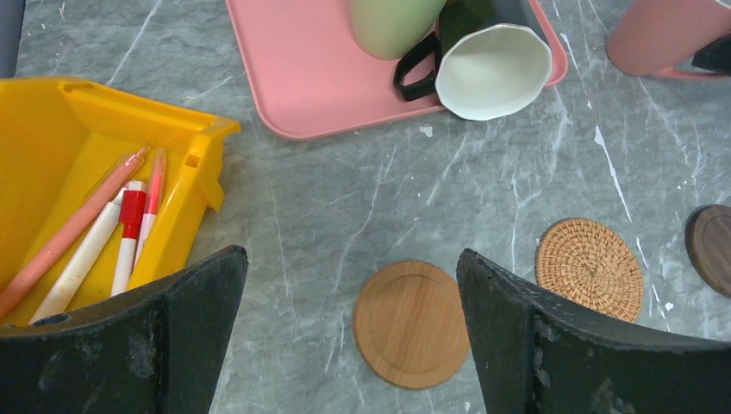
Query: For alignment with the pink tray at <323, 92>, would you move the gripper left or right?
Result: Left.
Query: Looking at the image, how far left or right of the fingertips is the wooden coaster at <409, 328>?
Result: Right 3.9 centimetres.
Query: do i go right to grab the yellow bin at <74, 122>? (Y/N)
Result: N.
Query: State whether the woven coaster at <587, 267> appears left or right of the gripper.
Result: Right.
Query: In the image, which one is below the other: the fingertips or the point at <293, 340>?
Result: The point at <293, 340>.
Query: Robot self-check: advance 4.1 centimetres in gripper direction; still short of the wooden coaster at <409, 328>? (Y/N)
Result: N.
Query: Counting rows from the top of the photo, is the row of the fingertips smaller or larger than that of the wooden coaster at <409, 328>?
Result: Smaller.
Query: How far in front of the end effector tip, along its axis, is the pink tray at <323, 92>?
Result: 20.0 centimetres.
